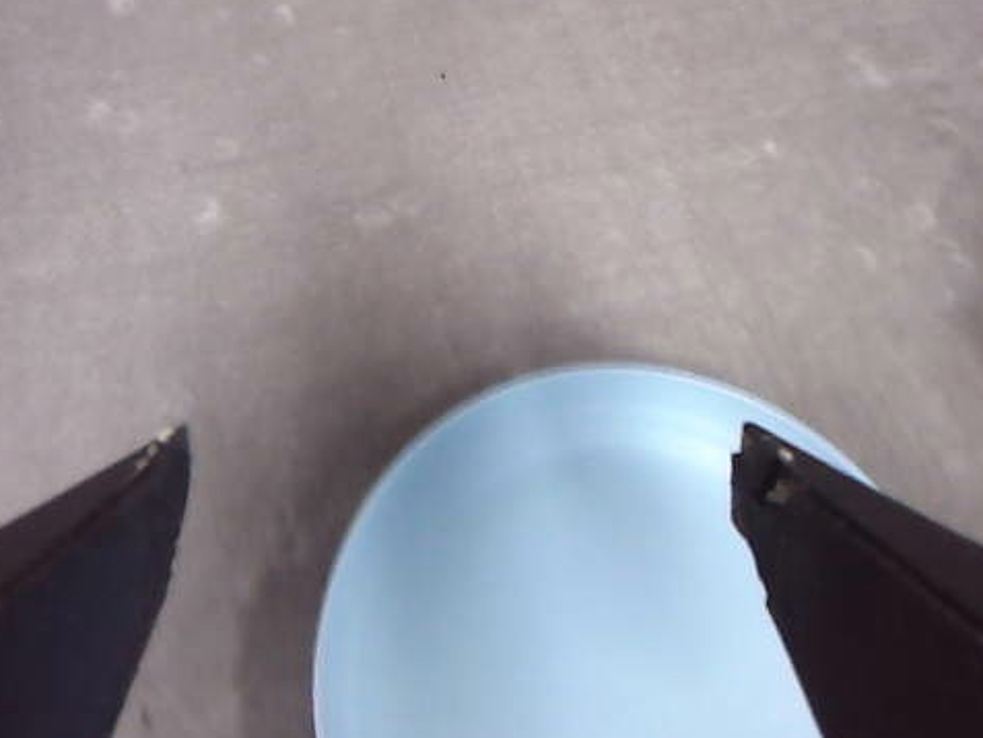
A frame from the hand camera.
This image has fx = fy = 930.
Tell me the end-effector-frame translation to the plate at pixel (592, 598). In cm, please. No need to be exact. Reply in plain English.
4 cm right, 14 cm down and 14 cm forward from the fingertips.

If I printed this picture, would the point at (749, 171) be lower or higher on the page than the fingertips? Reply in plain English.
The point at (749, 171) is higher in the picture.

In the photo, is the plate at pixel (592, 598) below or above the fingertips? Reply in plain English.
In the photo, the plate at pixel (592, 598) is below the fingertips.

